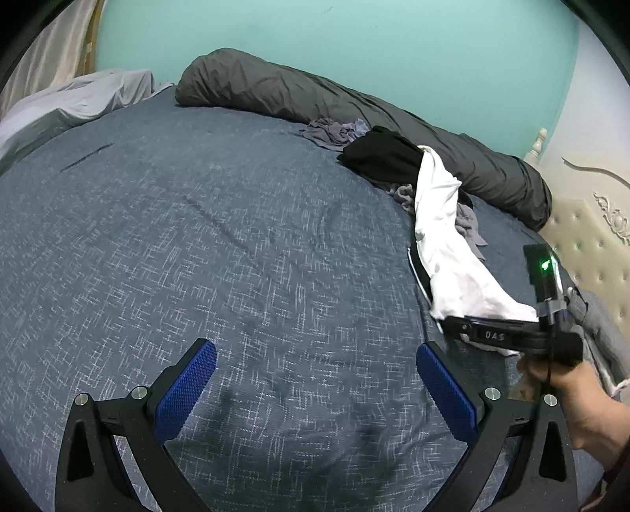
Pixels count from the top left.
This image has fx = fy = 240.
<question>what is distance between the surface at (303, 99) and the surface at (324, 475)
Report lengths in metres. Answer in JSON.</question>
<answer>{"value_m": 0.907}</answer>
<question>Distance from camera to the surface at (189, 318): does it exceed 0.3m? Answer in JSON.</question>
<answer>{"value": false}</answer>
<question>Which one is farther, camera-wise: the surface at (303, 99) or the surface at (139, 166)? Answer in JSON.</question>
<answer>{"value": "surface at (303, 99)"}</answer>
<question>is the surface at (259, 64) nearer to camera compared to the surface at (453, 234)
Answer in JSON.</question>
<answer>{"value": false}</answer>
